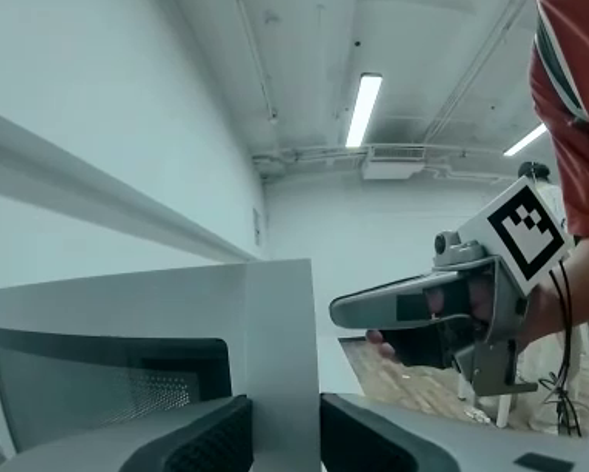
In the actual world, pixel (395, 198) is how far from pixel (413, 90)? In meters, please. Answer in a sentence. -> Between pixel (395, 198) and pixel (413, 90), the distance is 1.91 m.
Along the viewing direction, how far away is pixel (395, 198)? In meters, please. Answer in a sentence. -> Seen from the camera, pixel (395, 198) lies at a depth of 4.16 m.
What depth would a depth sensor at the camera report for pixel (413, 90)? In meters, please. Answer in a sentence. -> Along the camera's viewing axis, pixel (413, 90) is 2.73 m out.
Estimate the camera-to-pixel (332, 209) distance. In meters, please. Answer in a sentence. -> In this image, the depth of pixel (332, 209) is roughly 4.22 m.
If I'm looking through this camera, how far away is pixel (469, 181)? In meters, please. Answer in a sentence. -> In camera coordinates, pixel (469, 181) has a depth of 4.11 m.
